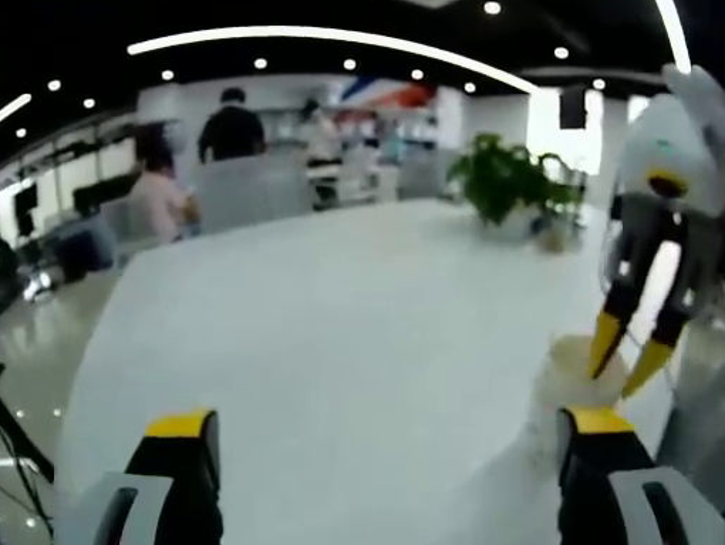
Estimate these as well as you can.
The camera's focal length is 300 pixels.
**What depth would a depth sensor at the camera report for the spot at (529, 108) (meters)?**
4.798m.

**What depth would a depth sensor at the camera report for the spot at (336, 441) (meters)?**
0.256m.

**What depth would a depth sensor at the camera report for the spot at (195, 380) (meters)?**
0.327m.

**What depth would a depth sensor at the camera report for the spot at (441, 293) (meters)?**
0.526m.

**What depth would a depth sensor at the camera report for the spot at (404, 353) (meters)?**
0.377m.

